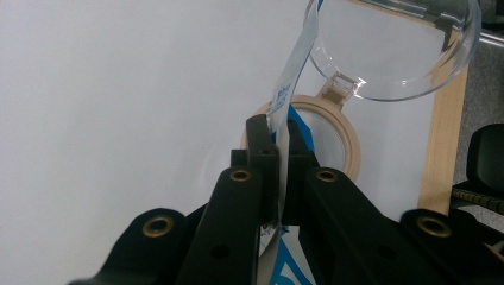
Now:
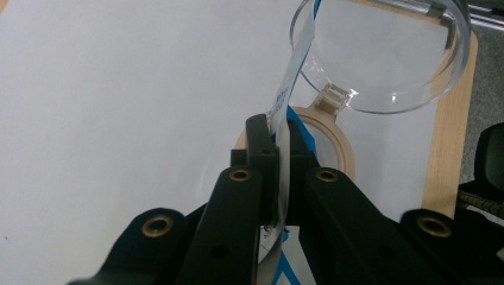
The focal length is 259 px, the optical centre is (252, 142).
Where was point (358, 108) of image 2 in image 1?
[366, 96]
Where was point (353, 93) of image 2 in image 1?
[361, 82]
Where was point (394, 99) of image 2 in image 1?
[401, 87]
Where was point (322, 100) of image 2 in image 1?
[330, 88]
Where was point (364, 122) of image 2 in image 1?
[363, 119]
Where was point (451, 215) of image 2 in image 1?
[445, 212]
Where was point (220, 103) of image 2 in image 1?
[222, 96]
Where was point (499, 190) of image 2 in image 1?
[490, 189]
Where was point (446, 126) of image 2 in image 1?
[441, 125]
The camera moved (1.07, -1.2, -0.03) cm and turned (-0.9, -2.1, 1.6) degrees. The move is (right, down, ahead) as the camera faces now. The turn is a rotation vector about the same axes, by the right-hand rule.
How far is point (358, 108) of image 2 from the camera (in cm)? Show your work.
In image 1: (366, 96)
Lens distortion: small
With the camera's turn undone = (366, 96) rotated by (0.9, 2.1, -1.6) degrees = (376, 88)
Shift in y = 88 - 108 = -20 px
Pixels from centre = 88 - 142 = -54 px
Depth = (focal length * move down - pixels from centre * move ahead) / shift = (259 * (-1.2) - (-54) * (-0.03)) / (-20) = (-310.8 - 1.62) / (-20) = -312.42 / (-20) = 15.6 cm
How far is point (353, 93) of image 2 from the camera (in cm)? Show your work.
In image 1: (361, 82)
Lens distortion: small
With the camera's turn undone = (361, 82) rotated by (0.9, 2.1, -1.6) degrees = (371, 73)
Shift in y = 73 - 93 = -20 px
Pixels from centre = 73 - 142 = -69 px
Depth = (focal length * move down - pixels from centre * move ahead) / shift = (259 * (-1.2) - (-69) * (-0.03)) / (-20) = (-310.8 - 2.07) / (-20) = -312.87 / (-20) = 15.6 cm
